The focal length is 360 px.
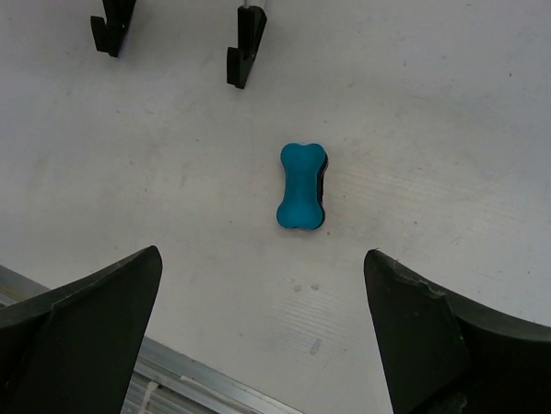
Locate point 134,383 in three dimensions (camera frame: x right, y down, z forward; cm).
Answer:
(-14.1, 17.5, 35.2)

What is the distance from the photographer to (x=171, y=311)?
0.345 metres

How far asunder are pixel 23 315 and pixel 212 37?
33.8 cm

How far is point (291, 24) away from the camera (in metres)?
0.339

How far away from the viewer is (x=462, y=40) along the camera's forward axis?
11.91 inches

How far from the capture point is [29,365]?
7.1cm

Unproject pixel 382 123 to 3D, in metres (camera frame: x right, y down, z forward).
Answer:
(0.092, -0.072, 0.312)

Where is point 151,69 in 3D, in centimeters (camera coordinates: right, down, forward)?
(-12.7, -14.0, 37.1)

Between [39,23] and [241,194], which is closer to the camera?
[241,194]

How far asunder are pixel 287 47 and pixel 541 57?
0.684ft

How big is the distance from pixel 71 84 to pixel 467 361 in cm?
44.5

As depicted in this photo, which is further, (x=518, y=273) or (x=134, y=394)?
(x=134, y=394)

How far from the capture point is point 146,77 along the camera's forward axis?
371 mm

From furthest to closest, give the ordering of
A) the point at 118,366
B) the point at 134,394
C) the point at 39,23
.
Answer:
the point at 39,23, the point at 134,394, the point at 118,366

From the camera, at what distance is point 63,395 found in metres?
0.082

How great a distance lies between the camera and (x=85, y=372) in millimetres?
92

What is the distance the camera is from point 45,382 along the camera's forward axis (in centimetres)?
7.6

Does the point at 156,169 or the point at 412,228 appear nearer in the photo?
the point at 412,228

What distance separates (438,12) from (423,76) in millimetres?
57

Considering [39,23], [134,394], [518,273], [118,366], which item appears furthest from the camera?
[39,23]

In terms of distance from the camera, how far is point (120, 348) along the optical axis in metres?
0.112

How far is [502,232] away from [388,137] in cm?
11.9

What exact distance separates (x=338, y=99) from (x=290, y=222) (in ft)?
0.390
